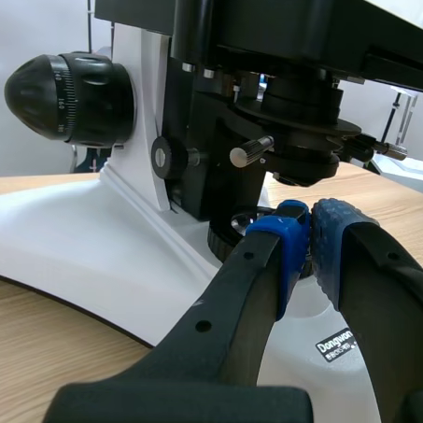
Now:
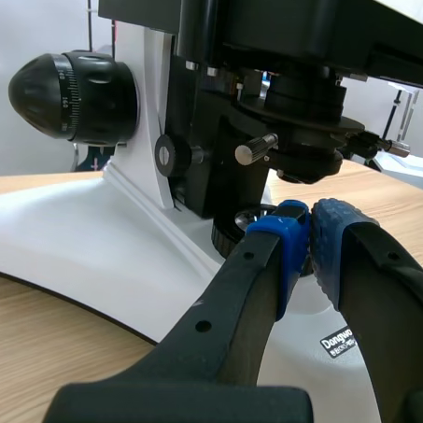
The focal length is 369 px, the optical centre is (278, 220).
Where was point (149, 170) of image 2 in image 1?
[146, 172]
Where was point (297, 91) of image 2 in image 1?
[293, 94]
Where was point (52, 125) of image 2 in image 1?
[49, 126]
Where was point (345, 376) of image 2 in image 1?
[341, 380]
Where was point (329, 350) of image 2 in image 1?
[324, 354]
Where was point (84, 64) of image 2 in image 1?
[81, 66]
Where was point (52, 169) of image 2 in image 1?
[51, 170]
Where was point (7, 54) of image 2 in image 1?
[6, 55]
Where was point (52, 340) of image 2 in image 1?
[47, 342]
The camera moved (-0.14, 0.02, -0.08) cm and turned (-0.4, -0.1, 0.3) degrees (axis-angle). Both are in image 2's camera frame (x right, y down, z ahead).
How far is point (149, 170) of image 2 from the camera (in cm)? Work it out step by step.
Match in image 1: (146, 172)
Lens distortion: small
With the camera's turn undone = (146, 172) rotated by (0.4, 0.1, -0.3) degrees = (146, 170)
Disparity in x = 146 - 149 = -3 px, too small to triangulate
Depth ≈ 22.1 cm
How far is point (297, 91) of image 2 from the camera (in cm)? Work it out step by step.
Match in image 1: (293, 94)
Lens distortion: small
With the camera's turn undone = (293, 94) rotated by (0.4, 0.1, -0.3) degrees = (293, 91)
Disparity in x = 293 - 297 = -4 px, too small to triangulate
Depth ≈ 14.1 cm
